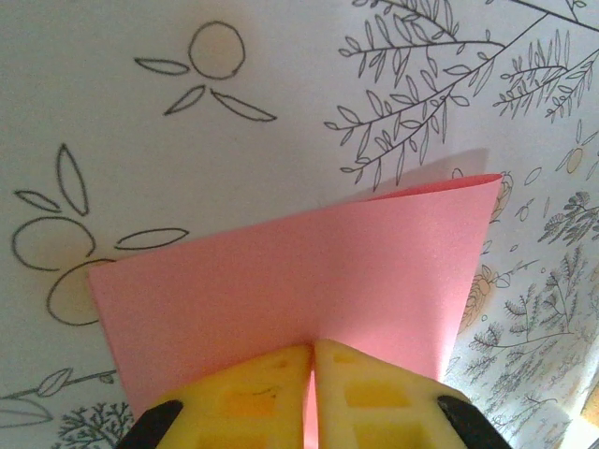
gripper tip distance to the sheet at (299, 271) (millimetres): 29
